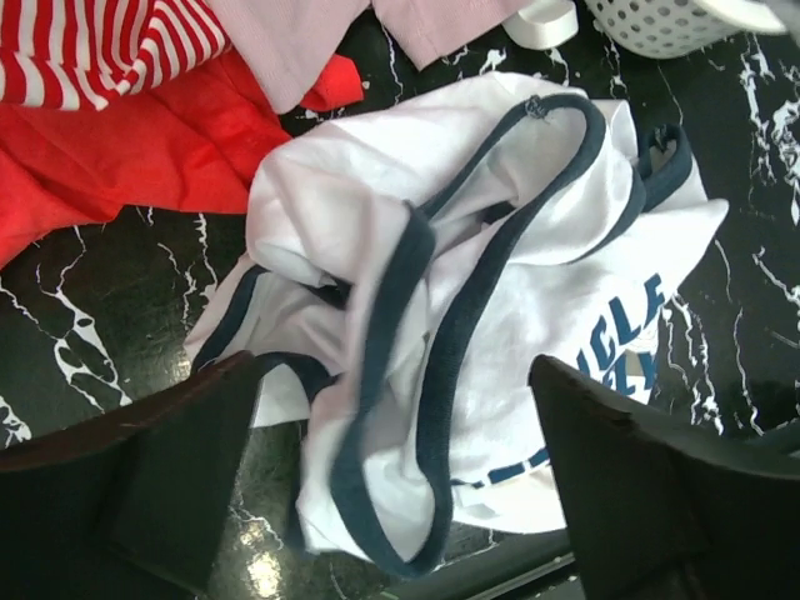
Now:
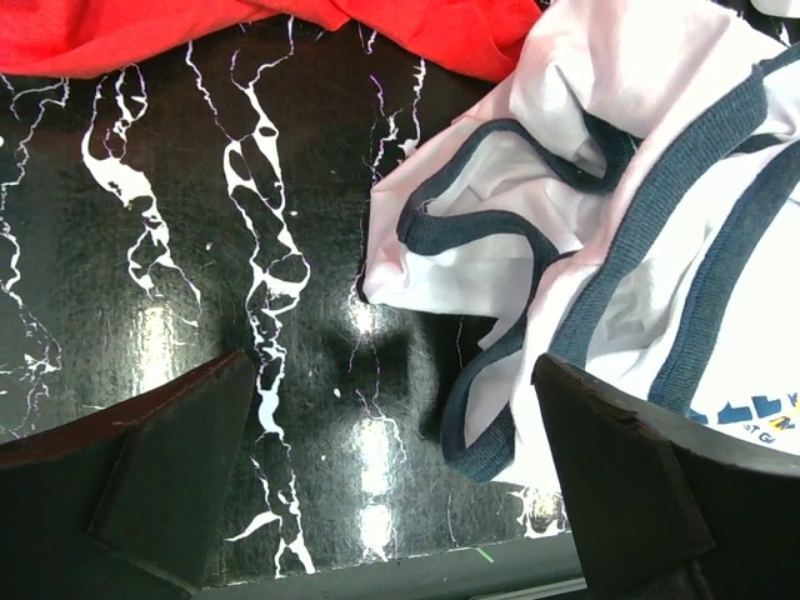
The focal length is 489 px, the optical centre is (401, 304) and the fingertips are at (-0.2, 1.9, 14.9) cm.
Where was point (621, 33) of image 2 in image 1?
[300, 204]
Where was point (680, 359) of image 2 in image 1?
[425, 453]
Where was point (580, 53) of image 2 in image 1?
[282, 219]
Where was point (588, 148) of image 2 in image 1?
[328, 279]
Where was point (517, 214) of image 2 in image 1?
[282, 352]
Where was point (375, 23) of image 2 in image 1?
[144, 202]
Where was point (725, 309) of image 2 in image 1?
[451, 404]
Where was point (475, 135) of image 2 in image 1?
[242, 284]
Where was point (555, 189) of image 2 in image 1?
[318, 314]
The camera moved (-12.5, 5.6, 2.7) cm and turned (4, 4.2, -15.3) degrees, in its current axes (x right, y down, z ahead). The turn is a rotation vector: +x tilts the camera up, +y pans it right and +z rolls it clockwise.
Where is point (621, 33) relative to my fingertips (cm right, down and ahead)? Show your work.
Same point in image 1: (300, 204)
Lens distortion: small
Corrected for the turn = (300, 204) rotated by (-4, -4.2, 15.3) degrees = (290, 210)
Shift in x = 290 − 621 = -331 px
Pixels from centre = 290 − 401 = -111 px
Depth = (focal length × move right − pixels from centre × move ahead) ÷ shift = (489 × (-12.5) − (-111) × 2.7) ÷ (-331) = (-6112.5 − (-299.7)) ÷ (-331) = -5812.8 ÷ (-331) = 17.6 cm
Right of the camera ≈ 8.0 cm
Down from the camera ≈ -9.9 cm
From the fingertips = (right, down, depth) − fingertips = (8.0, -9.9, 17.6) − (-0.2, 1.9, 14.9) = (8.2, -11.8, 2.7) cm
Between the fingers? no
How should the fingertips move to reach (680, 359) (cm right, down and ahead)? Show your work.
Same point in image 1: (425, 453)
Lens distortion: small
Corrected for the turn = (425, 453) rotated by (-4, -4.2, 15.3) degrees = (344, 487)
Shift in x = 344 − 680 = -336 px
Pixels from centre = 344 − 401 = -57 px
Depth = (focal length × move right − pixels from centre × move ahead) ÷ shift = (489 × (-12.5) − (-57) × 2.7) ÷ (-336) = (-6112.5 − (-153.9)) ÷ (-336) = -5958.6 ÷ (-336) = 17.7 cm
Right of the camera = (x − centre x) × depth ÷ focal length = (680 − 401) × 17.7 ÷ 489 = 10.1 cm
Down from the camera = (y − centre y) × depth ÷ focal length = (359 − 304) × 17.7 ÷ 489 = 2.0 cm
From the fingertips = (right, down, depth) − fingertips = (10.1, 2.0, 17.7) − (-0.2, 1.9, 14.9) = (10.3, 0.1, 2.8) cm
Between the fingers? no
